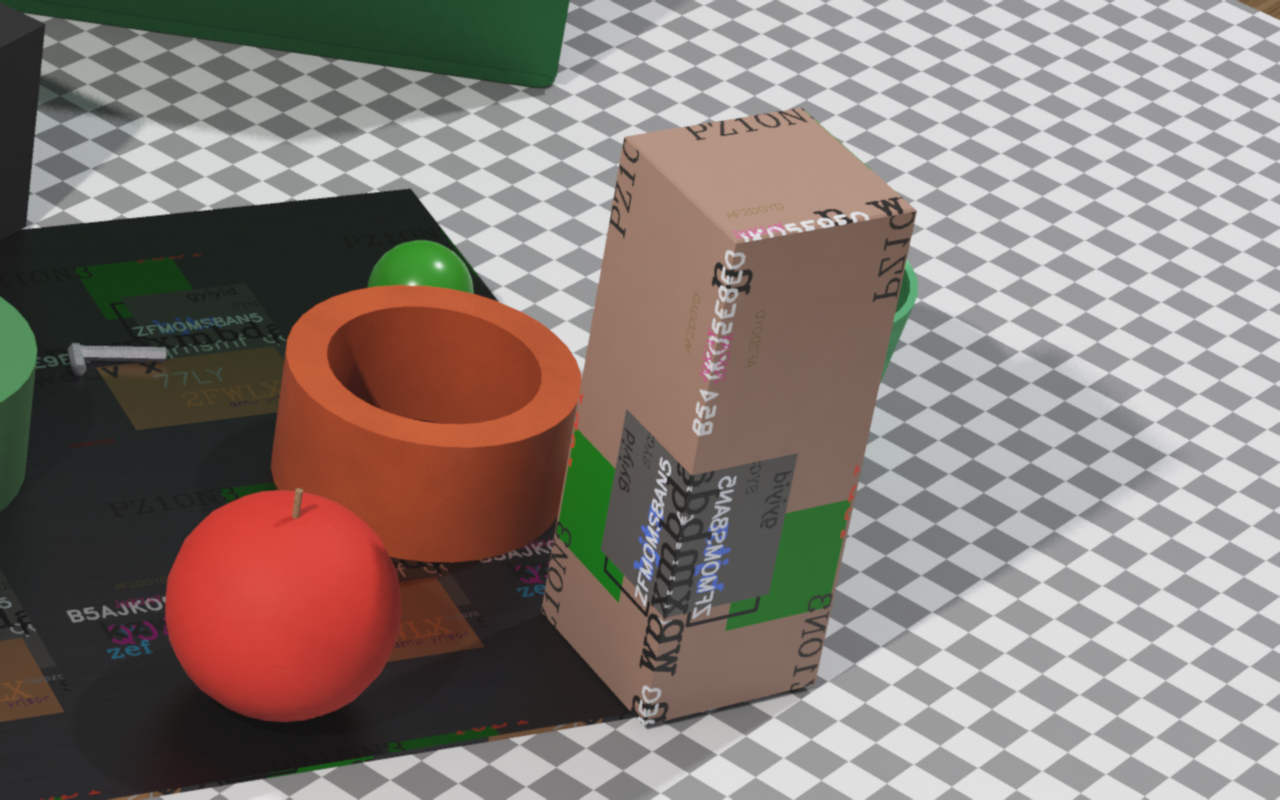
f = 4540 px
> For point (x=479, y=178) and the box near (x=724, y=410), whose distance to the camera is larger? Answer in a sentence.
Checking point (x=479, y=178) against the box near (x=724, y=410), the farther from the camera turns out to be point (x=479, y=178).
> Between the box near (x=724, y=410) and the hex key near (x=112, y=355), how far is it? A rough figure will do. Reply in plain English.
Straight-line distance, the hex key near (x=112, y=355) to the box near (x=724, y=410): 1 ft.
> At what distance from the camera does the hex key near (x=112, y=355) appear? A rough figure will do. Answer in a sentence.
The picture puts the hex key near (x=112, y=355) at a depth of 5 ft.
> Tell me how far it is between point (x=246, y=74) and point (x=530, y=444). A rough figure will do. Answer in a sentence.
The actual distance between point (x=246, y=74) and point (x=530, y=444) is close to 1 ft.
